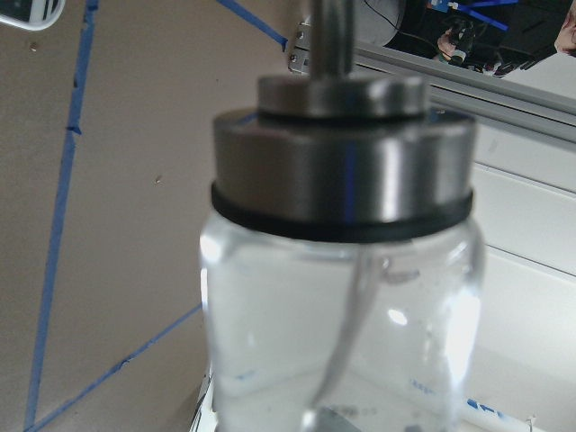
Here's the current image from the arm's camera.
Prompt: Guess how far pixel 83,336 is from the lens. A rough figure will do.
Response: Roughly 38 cm.

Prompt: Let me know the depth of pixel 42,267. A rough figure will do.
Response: Roughly 30 cm.

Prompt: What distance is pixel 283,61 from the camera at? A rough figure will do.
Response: Maybe 59 cm.

